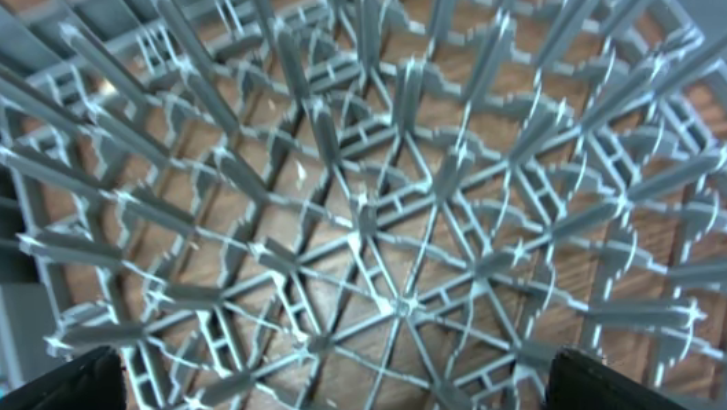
Find the real distance, not the image one, between the spot at pixel (286, 91) and the spot at pixel (325, 374).
(1) 0.093 m
(2) 0.387 m
(3) 0.190 m
3
camera to the spot at pixel (314, 32) distance pls
(1) 0.062 m
(2) 0.136 m
(3) 0.299 m
3
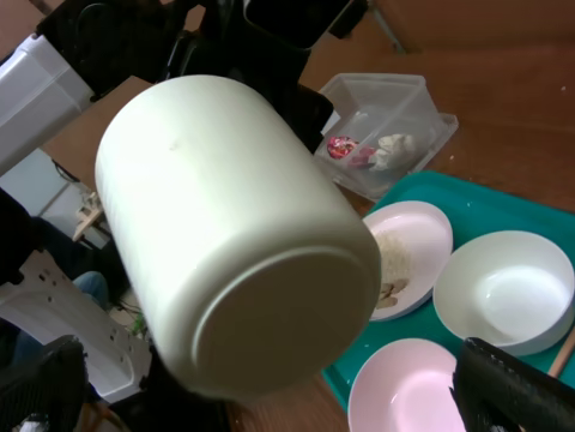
Find the real distance, not the image one, between the spot at pixel (494, 18) and the spot at pixel (409, 382).
(1) 1.330 m
(2) 0.288 m
(3) 0.134 m
(4) 0.619 m
4
camera to the spot at pixel (494, 18) distance pls
(1) 0.672 m
(2) 0.373 m
1
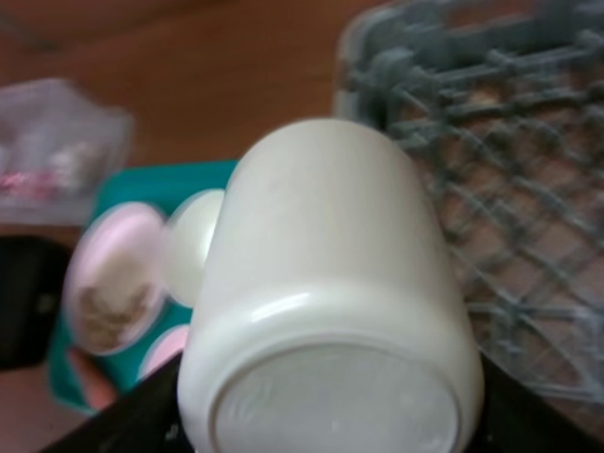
Find the real distance, not the image one, between the spot at pixel (185, 141) and the spot at pixel (269, 242).
(1) 1.143 m
(2) 0.240 m
(3) 0.524 m
3
camera to the spot at pixel (130, 220) distance pls
(1) 2.230 m
(2) 1.113 m
(3) 0.556 m
(4) 0.278 m
3
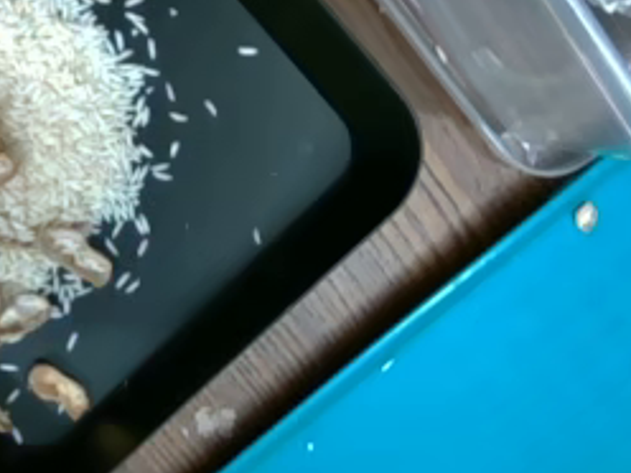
Find the real distance, not the image one, between the spot at pixel (77, 123) and the spot at pixel (321, 469).
(1) 0.375 m
(2) 0.156 m
(3) 0.242 m
2
camera to the spot at pixel (31, 286) distance pls
(1) 0.098 m
(2) 0.276 m
(3) 0.164 m
2
